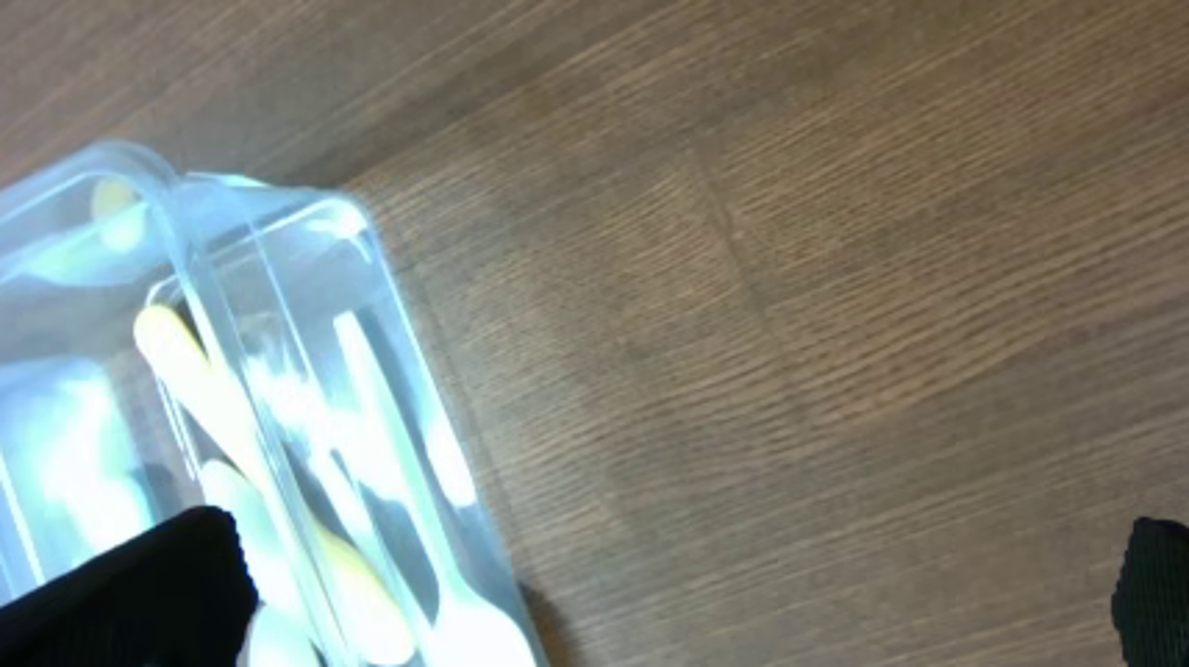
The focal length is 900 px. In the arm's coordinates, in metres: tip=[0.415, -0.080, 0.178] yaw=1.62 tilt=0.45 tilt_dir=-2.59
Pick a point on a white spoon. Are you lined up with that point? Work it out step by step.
White spoon: at (476, 646)
Going straight down, the gripper lands at: (822, 321)
Offset right in the picture ≈ -0.113 m
Offset up in the picture ≈ -0.113 m
Picture right, in the arm's axes = (cos(yaw), sin(yaw)) = (cos(1.62), sin(1.62)) = (-0.049, 0.999)
Picture up, in the arm's axes = (-sin(yaw), cos(yaw)) = (-0.999, -0.049)
Move = offset right × picture right + offset up × picture up = -0.113 × (-0.049, 0.999) + (-0.113) × (-0.999, -0.049) = (0.118, -0.107) m
Target = tip + move = (0.415, -0.080) + (0.118, -0.107) = (0.533, -0.187) m
Distance to move = √(0.118² + (-0.107)²) = 0.159 m
Lined up (within 0.02 m)? 0.159 ≥ 0.02, so no
